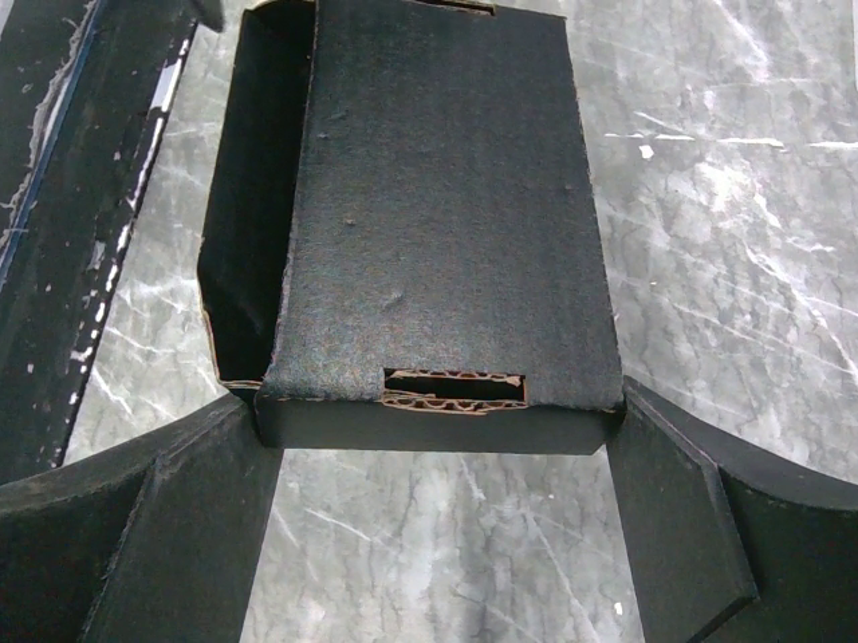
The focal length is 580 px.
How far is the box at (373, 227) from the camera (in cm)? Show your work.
Physical size ≈ 9.3 cm
Endpoints: (205, 227), (597, 227)
Size in pixels = 597 - 205 = 392 px
Distance = focal length × physical size / size in pixels = 580 × 9.3 / 392 = 13.8 cm
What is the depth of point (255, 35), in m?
0.161
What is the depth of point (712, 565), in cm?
8.4
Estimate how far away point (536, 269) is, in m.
0.137
